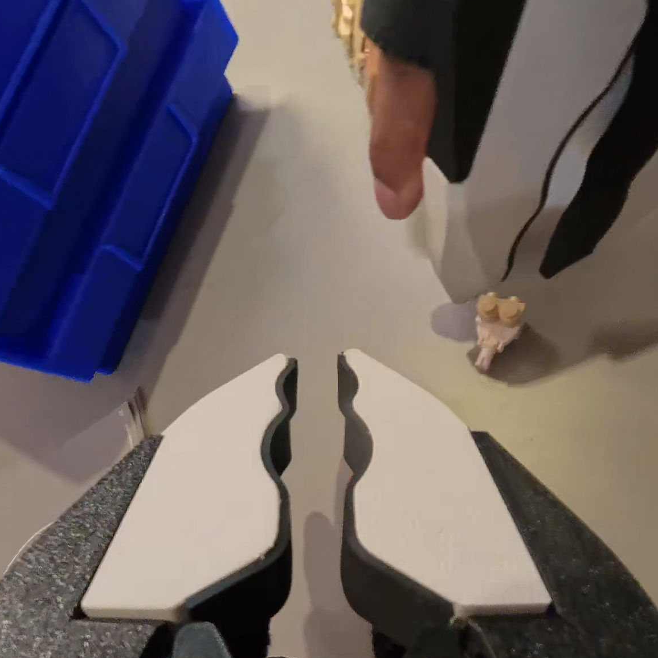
Estimate the camera's range to the spot at x=253, y=209. Use cm. Just the number.
=> 26.0
Determine whether the grey table @ x=307, y=212 is positioned at a distance of less than 40 cm from the camera.
=> yes
The spot at x=338, y=568: how much farther than the spot at x=224, y=460? Use cm. Just the number.
=> 8.4
Quick one: how much further out is the spot at x=623, y=303 than the spot at x=426, y=622? Use cm. Just the number.
=> 11.1
Tell me the distance between the spot at x=426, y=622 and the spot at x=224, y=460. Use cm. Just the number.
=> 4.5
